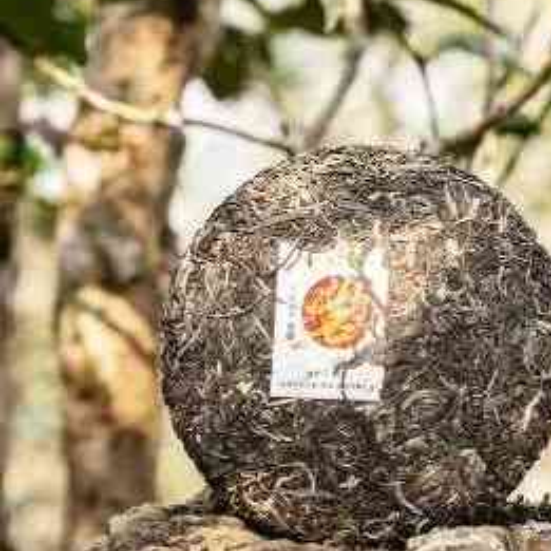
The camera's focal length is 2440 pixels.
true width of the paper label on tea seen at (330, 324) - 53 mm
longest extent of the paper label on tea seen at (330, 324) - 76 mm
